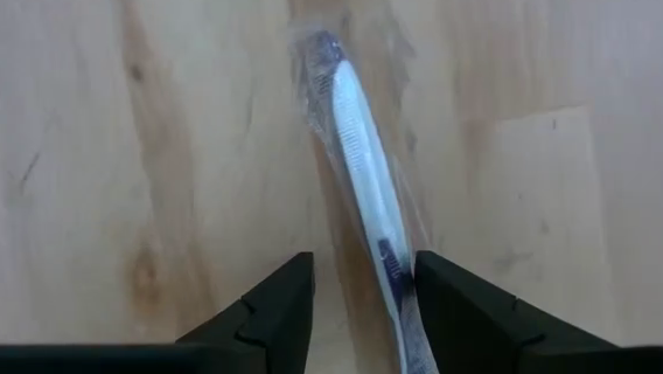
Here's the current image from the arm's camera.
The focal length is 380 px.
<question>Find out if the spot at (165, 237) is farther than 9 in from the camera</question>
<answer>no</answer>
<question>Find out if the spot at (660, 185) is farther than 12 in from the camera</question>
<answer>no</answer>
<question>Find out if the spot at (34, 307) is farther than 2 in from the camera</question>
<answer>yes</answer>
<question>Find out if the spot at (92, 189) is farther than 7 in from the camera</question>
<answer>no</answer>
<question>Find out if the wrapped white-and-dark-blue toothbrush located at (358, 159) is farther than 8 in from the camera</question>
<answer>no</answer>
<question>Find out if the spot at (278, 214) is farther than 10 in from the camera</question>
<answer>no</answer>
